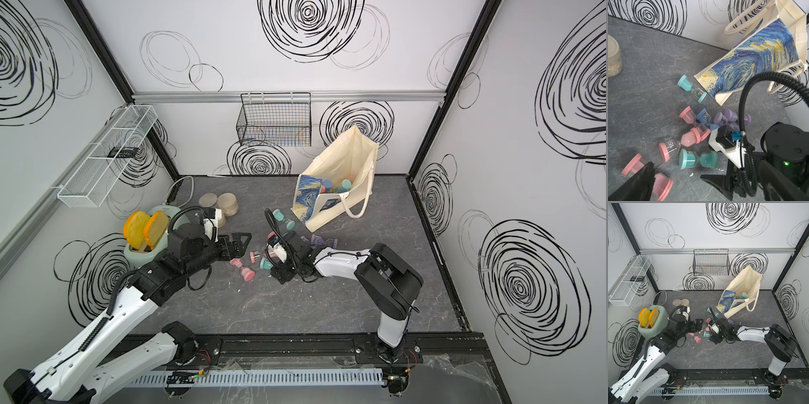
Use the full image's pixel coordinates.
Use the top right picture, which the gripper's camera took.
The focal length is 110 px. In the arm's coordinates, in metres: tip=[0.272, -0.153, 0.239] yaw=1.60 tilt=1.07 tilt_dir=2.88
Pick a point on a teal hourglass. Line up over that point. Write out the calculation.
Teal hourglass: at (696, 159)
Where the gripper would land: (661, 169)
Gap right in the picture: about 0.078 m
Gap up in the picture: about 0.022 m
Picture right, in the arm's axes = (cos(yaw), sin(yaw)) = (cos(1.60), sin(1.60)) = (-0.029, 1.000)
Picture up, in the arm's axes = (-sin(yaw), cos(yaw)) = (-1.000, -0.029)
Move = gap right * picture right + gap up * picture up = 0.078 * (-0.029, 1.000) + 0.022 * (-1.000, -0.029) = (-0.024, 0.077) m
Target = tip + move = (0.272, -0.153) + (-0.024, 0.077) = (0.248, -0.076) m
Length of the move = sqrt((-0.024)^2 + 0.077^2) = 0.081 m
Lined up before moving (within 0.02 m)? 0.081 >= 0.02, so no
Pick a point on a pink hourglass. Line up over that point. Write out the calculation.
Pink hourglass: at (658, 184)
Where the gripper would land: (661, 169)
Gap right in the picture: about -0.006 m
Gap up in the picture: about -0.026 m
Picture right, in the arm's axes = (cos(yaw), sin(yaw)) = (cos(1.60), sin(1.60)) = (-0.029, 1.000)
Picture up, in the arm's axes = (-sin(yaw), cos(yaw)) = (-1.000, -0.029)
Move = gap right * picture right + gap up * picture up = -0.006 * (-0.029, 1.000) + (-0.026) * (-1.000, -0.029) = (0.026, -0.005) m
Target = tip + move = (0.272, -0.153) + (0.026, -0.005) = (0.298, -0.158) m
Length of the move = sqrt(0.026^2 + (-0.005)^2) = 0.026 m
Lined up before moving (within 0.02 m)? 0.026 >= 0.02, so no
